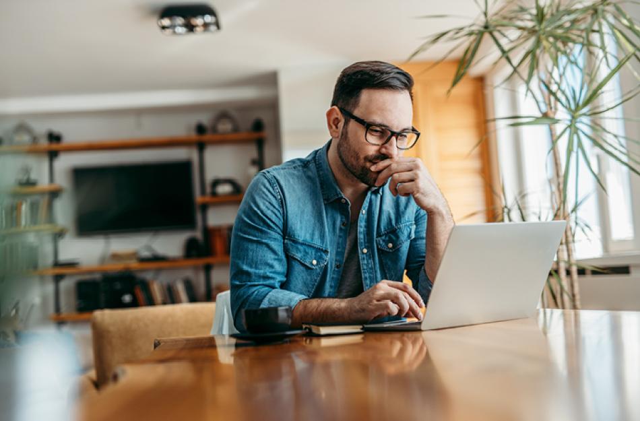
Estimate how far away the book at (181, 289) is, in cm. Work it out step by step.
Edge pixels: (177, 279), (184, 303)
Real span ≈ 22.5 cm
Apparent span = √((184 - 177)² + (303 - 279)²) = 25 px
Focal length ≈ 640 px
Depth = focal length · real span / apparent span = 640 · 22.5 / 25 = 576.0 cm
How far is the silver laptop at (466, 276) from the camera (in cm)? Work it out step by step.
Edge pixels: (365, 328), (566, 223)
Real span ≈ 39.3 cm
Apparent span = √((566 - 365)² + (328 - 223)²) = 227 px
Depth = focal length · real span / apparent span = 640 · 39.3 / 227 = 110.8 cm
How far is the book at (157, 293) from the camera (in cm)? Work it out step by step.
Edge pixels: (154, 279), (159, 304)
Real span ≈ 23.2 cm
Apparent span = √((159 - 154)² + (304 - 279)²) = 25 px
Depth = focal length · real span / apparent span = 640 · 23.2 / 25 = 593.9 cm
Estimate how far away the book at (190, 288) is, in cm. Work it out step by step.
Edge pixels: (186, 277), (194, 302)
Real span ≈ 24.5 cm
Apparent span = √((194 - 186)² + (302 - 277)²) = 26 px
Depth = focal length · real span / apparent span = 640 · 24.5 / 26 = 603.1 cm
